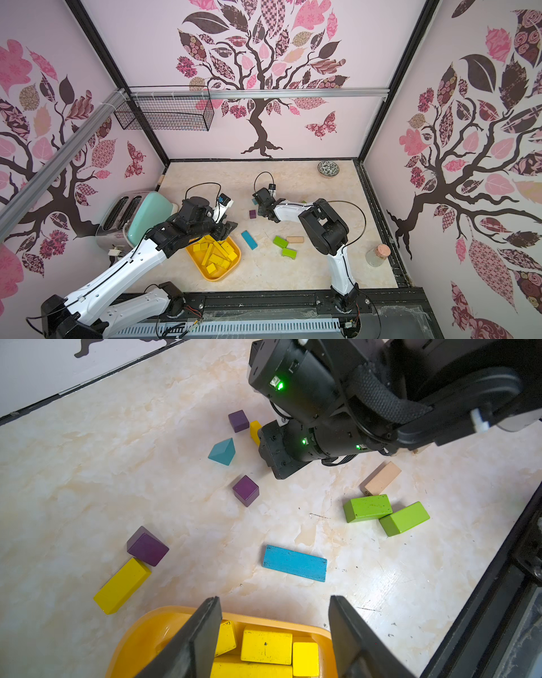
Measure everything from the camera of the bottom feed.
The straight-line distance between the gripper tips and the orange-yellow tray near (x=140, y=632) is 19.0 cm.
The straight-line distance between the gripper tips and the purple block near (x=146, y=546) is 23.8 cm.
